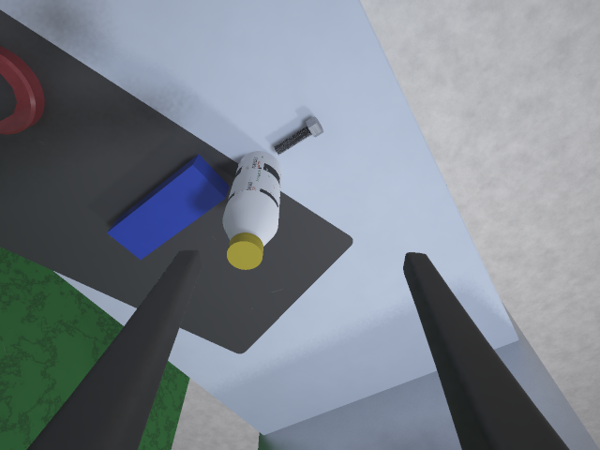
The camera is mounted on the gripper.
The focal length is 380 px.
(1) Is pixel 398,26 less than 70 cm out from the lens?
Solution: No.
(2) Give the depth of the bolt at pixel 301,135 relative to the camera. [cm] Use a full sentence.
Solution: In this image, the depth of the bolt at pixel 301,135 is roughly 42.4 cm.
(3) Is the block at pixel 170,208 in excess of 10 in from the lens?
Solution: Yes.
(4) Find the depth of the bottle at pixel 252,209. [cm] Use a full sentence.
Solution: The z-distance from the camera to the bottle at pixel 252,209 is 34.0 cm.
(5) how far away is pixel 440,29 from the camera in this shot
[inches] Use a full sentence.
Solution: Relative to the camera, pixel 440,29 sits at a depth of 44.1 in.
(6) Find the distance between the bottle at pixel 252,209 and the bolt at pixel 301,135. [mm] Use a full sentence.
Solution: Between the bottle at pixel 252,209 and the bolt at pixel 301,135, the distance is 128 mm.
